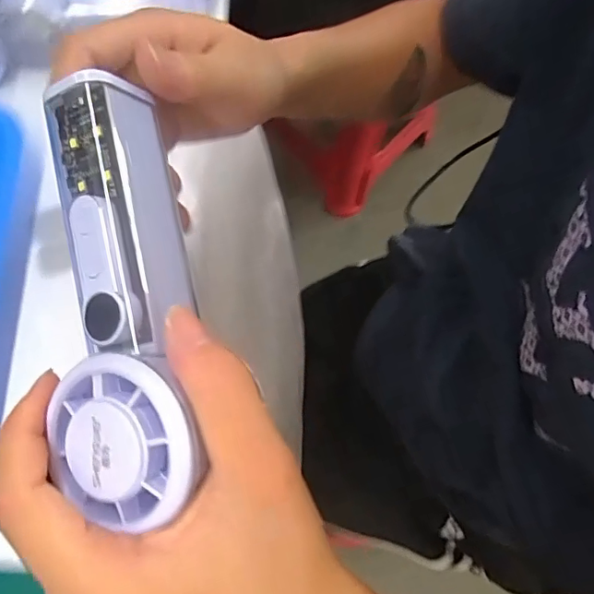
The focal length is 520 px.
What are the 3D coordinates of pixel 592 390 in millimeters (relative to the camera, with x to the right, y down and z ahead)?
(162, 51, 291)

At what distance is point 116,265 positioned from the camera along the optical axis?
6.75 inches

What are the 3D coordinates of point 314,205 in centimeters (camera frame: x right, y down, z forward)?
(4.0, -21.1, 118.9)

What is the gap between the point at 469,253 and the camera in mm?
429

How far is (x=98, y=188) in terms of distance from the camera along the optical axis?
0.177 meters

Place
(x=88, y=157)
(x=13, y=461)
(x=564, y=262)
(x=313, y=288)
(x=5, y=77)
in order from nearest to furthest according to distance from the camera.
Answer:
1. (x=13, y=461)
2. (x=88, y=157)
3. (x=564, y=262)
4. (x=5, y=77)
5. (x=313, y=288)

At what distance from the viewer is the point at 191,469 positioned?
151 millimetres

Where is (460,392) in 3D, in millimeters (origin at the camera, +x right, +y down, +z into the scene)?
(130, 76, 417)

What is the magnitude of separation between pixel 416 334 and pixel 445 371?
0.040m

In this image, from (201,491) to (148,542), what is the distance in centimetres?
2.1

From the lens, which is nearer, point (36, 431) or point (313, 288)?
point (36, 431)

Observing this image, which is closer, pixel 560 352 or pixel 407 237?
pixel 560 352

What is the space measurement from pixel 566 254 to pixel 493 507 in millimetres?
209

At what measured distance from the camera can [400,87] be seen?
382 mm

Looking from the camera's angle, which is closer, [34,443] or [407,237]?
[34,443]

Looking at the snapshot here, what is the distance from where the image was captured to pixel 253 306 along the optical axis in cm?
37.5

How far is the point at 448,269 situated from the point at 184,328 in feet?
1.090

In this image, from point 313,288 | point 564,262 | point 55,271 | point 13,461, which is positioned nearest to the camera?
point 13,461

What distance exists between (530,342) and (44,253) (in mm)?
341

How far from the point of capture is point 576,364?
0.299m

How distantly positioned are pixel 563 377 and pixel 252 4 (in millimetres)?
622

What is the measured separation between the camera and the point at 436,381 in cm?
43.0

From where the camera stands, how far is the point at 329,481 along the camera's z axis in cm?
44.7
